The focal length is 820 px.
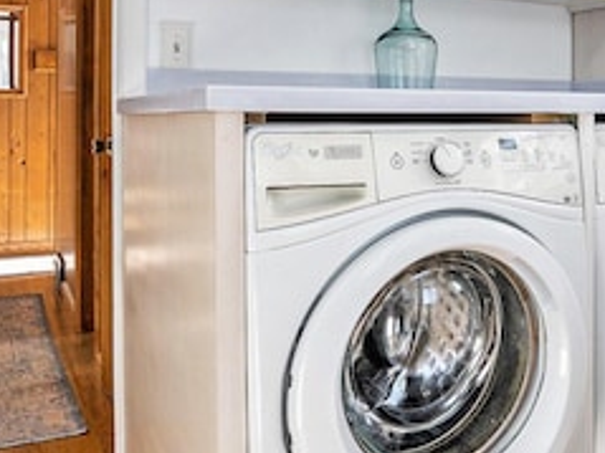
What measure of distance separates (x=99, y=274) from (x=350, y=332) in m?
1.99

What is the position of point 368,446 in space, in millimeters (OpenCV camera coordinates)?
(114, 352, 1403)

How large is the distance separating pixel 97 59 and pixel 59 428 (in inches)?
50.4

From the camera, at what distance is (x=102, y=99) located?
9.33 ft

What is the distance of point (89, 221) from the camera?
362 centimetres

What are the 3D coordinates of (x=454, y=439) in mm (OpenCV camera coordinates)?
(276, 373, 1509)

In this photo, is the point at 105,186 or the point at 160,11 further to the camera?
the point at 105,186

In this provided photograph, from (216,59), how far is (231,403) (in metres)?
1.12

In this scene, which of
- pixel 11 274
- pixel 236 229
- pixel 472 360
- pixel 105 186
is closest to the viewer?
pixel 236 229

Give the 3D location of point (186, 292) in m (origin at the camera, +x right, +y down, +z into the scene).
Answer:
(-0.19, 0.10, 1.47)

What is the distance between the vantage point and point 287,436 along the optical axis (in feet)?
4.23

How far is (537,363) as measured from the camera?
1463mm

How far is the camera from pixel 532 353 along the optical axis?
1.47 metres

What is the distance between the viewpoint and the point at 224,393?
50.5 inches

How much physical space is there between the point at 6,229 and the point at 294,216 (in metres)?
5.03

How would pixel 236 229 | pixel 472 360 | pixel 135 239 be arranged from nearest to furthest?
pixel 236 229 < pixel 472 360 < pixel 135 239

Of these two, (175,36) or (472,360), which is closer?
(472,360)

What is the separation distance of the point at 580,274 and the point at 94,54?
2.37 meters

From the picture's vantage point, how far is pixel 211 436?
4.36 ft

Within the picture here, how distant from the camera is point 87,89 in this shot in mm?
3590

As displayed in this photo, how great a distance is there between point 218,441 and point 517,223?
1.92 ft

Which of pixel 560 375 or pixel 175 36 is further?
pixel 175 36

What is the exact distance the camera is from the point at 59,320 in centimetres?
404
